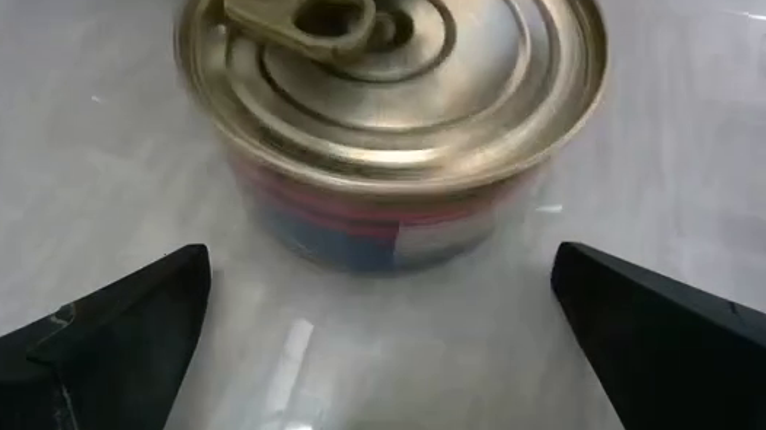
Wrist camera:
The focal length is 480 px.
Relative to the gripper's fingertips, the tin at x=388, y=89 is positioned zero centimetres to the left, four centimetres up and one centimetre back.
